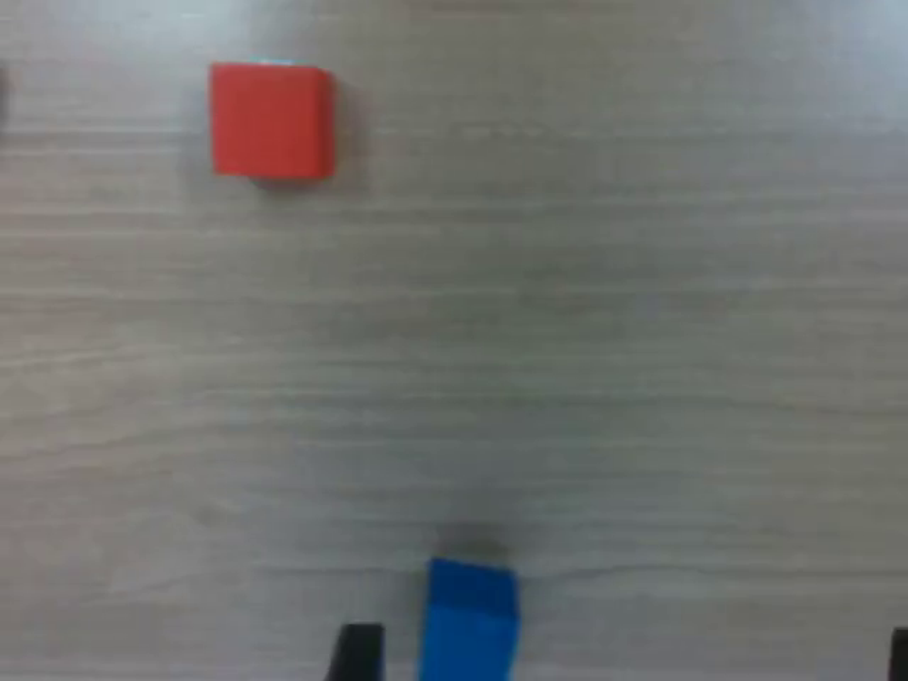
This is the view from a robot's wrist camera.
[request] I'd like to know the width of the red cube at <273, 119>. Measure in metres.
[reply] 0.032m.
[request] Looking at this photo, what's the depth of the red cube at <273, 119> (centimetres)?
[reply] 20.5cm.
